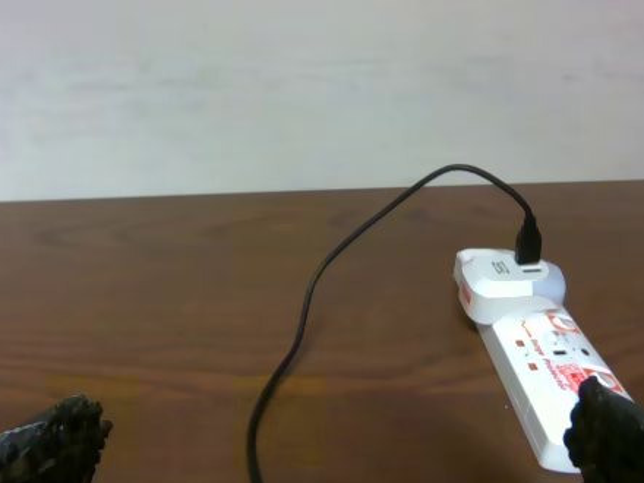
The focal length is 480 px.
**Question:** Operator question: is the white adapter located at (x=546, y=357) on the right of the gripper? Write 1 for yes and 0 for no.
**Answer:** 1

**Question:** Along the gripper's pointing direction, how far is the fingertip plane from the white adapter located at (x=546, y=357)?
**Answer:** About 7.1 in.

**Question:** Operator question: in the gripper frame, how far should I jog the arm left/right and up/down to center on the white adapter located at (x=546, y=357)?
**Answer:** Right 5.6 in, then down 4.4 in.

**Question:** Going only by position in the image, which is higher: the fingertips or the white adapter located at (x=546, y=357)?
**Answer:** The white adapter located at (x=546, y=357).

